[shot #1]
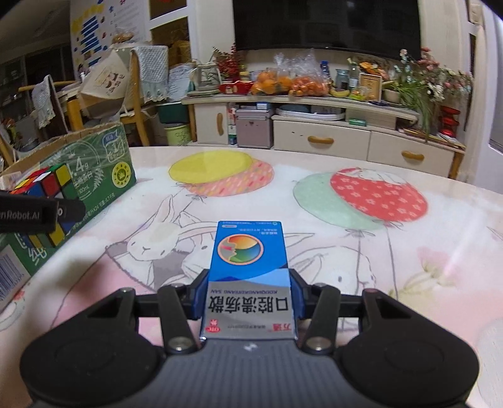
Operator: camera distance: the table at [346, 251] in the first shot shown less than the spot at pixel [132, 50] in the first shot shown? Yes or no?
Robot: Yes
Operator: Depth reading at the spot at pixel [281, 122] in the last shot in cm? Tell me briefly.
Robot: Somewhere near 114.0 centimetres.
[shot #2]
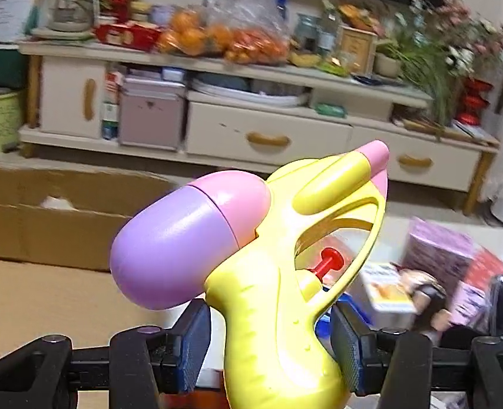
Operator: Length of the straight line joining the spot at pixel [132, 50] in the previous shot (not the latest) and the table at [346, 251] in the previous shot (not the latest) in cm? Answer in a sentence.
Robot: I get 157.7 centimetres.
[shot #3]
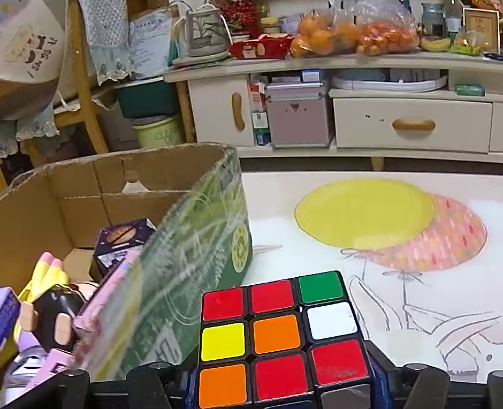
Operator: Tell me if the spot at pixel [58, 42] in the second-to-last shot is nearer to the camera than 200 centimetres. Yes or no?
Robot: Yes
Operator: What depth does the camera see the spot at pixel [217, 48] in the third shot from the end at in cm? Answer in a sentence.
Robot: The spot at pixel [217, 48] in the third shot from the end sits about 125.6 centimetres away.
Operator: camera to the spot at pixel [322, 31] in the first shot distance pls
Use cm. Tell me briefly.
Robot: About 96.9 centimetres.
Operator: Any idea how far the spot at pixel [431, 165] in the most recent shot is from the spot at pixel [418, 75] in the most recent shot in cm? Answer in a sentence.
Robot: It comes to 32.4 centimetres.
